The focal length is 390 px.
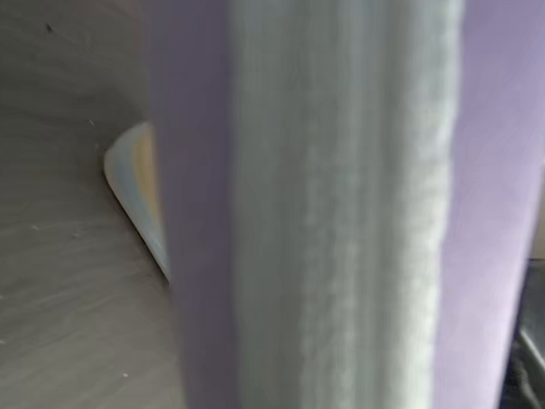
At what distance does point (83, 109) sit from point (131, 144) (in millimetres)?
38

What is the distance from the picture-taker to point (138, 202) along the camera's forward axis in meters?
0.266

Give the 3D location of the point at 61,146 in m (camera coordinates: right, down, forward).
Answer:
(-0.120, -0.030, 0.252)

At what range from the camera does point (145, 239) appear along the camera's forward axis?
286 mm

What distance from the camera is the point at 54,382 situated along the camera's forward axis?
0.699 feet

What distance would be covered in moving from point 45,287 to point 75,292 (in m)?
0.018

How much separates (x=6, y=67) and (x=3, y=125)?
0.102 ft

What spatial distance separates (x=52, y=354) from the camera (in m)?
0.215

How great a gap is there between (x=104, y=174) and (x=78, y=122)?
32 mm

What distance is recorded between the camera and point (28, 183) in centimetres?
22.7

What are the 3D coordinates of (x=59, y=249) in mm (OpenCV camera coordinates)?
(-115, 25, 234)

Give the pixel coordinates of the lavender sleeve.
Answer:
(184, 297)

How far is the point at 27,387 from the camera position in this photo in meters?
0.201

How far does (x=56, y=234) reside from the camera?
0.771ft

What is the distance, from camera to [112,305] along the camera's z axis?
257mm
